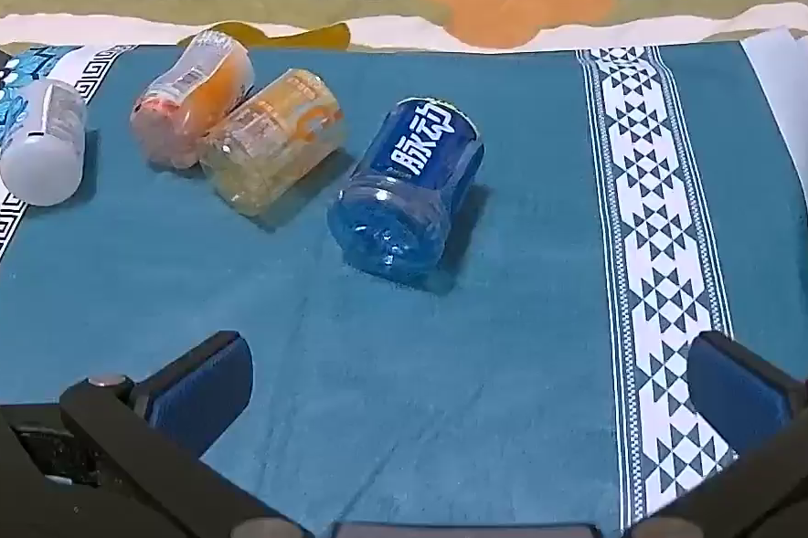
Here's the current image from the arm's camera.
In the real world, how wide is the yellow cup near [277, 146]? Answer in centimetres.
6 cm
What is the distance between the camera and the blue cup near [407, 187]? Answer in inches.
13 in
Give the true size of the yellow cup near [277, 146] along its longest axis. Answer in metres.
0.09 m
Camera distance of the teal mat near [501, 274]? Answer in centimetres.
38 cm
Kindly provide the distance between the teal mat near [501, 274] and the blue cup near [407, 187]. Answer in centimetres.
8 cm
